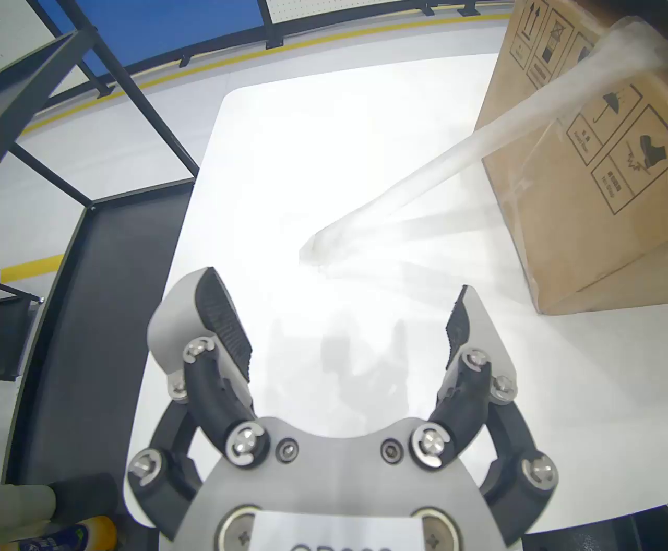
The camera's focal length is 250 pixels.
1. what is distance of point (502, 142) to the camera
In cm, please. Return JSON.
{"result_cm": 14.4}
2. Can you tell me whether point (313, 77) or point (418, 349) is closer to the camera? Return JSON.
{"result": "point (418, 349)"}
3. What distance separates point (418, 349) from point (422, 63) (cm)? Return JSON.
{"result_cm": 45.1}
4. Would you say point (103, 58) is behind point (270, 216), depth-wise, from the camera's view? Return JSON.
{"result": true}
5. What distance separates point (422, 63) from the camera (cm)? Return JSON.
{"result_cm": 39.0}
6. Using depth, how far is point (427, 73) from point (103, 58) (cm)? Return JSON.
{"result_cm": 53.5}
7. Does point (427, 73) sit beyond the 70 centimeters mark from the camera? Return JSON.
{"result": false}
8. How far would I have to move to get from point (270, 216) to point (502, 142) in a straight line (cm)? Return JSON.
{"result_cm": 24.0}
